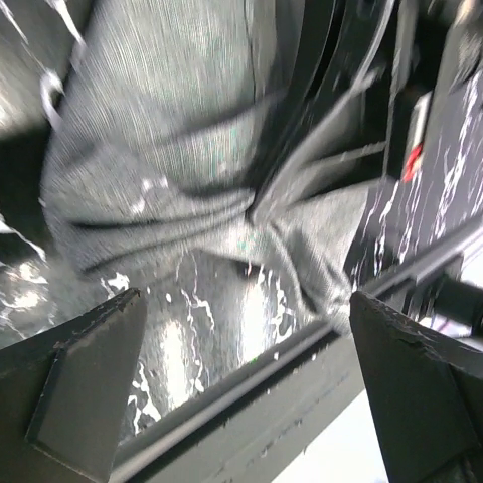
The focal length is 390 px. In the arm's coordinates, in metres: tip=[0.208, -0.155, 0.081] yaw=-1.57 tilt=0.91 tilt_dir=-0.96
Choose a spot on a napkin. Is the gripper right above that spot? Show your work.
Napkin: at (184, 151)
Spot straight below the gripper: (158, 250)
Error right in the picture ≈ 0.022 m
Error up in the picture ≈ 0.044 m
Picture right, in the arm's axes = (cos(yaw), sin(yaw)) = (cos(-1.57), sin(-1.57)) = (0.001, -1.000)
Picture up, in the arm's axes = (-sin(yaw), cos(yaw)) = (1.000, 0.001)
Move = error right * picture right + error up * picture up = 0.022 * (0.001, -1.000) + 0.044 * (1.000, 0.001) = (0.044, -0.022) m
Goal = tip + move = (0.208, -0.155) + (0.044, -0.022) = (0.252, -0.177) m
Length of the move = sqrt(0.044^2 + (-0.022)^2) = 0.049 m
Lined up (within 0.02 m)? 0.049 >= 0.02, so no
